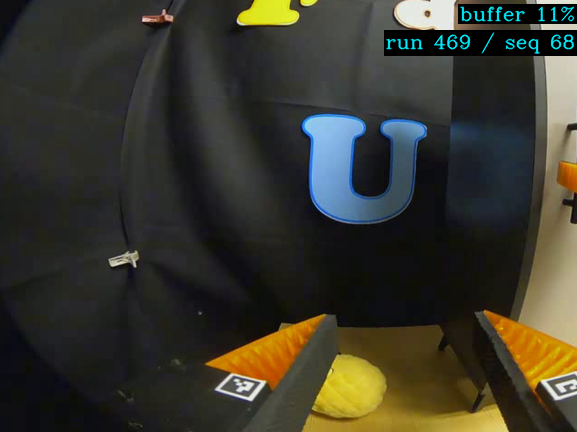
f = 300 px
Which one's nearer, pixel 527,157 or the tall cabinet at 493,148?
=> pixel 527,157
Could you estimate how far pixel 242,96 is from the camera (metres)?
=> 0.724
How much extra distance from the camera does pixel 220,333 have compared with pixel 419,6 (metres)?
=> 0.291
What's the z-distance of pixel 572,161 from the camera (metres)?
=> 0.212
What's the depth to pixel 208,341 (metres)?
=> 0.924
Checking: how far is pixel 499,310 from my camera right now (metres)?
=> 0.310
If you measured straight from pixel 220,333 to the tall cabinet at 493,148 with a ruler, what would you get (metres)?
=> 0.966
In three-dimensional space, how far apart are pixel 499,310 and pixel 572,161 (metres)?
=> 0.254
